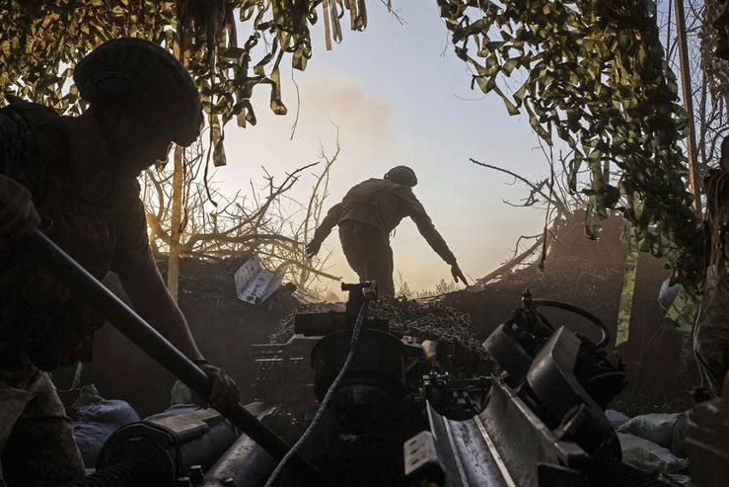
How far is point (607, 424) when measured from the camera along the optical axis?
2260 millimetres

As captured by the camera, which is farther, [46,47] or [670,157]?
[46,47]

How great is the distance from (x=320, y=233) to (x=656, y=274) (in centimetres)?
467

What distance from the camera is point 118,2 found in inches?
169

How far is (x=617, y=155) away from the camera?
3.74 metres

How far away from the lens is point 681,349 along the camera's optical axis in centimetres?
799

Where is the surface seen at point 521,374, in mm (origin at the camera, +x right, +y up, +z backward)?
(712, -593, -3140)

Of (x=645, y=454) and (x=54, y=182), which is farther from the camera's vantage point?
(x=645, y=454)

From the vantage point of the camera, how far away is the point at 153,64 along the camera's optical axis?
274cm

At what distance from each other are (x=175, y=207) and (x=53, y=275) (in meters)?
1.93

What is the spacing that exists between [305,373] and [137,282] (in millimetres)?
1807

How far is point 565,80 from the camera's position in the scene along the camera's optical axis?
3.87m

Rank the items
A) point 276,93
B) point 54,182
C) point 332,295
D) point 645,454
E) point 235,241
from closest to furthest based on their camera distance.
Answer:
point 54,182, point 276,93, point 645,454, point 235,241, point 332,295

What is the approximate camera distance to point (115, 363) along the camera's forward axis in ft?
27.0

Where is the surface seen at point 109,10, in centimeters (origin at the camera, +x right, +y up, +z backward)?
(-157, 143, -430)

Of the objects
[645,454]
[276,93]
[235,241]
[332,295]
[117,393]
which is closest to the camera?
[276,93]

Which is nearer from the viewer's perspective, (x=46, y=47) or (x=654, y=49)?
(x=654, y=49)

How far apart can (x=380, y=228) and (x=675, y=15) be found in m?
4.74

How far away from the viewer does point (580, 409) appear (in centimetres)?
211

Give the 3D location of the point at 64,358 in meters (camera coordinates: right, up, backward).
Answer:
(-1.13, -0.43, -2.70)

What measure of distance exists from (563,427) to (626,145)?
2.10m

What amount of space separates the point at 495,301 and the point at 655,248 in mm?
5763

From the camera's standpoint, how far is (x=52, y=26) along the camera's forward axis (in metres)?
4.42
